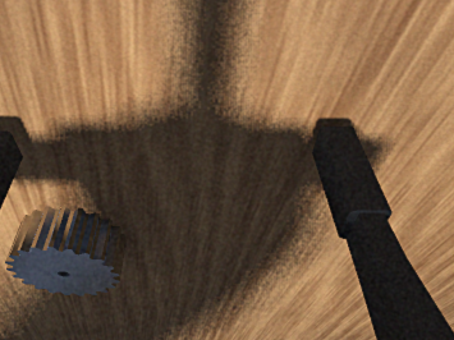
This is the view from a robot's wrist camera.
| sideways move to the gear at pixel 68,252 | 0.04m left |
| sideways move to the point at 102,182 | 0.03m left |
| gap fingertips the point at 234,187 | 0.04m |
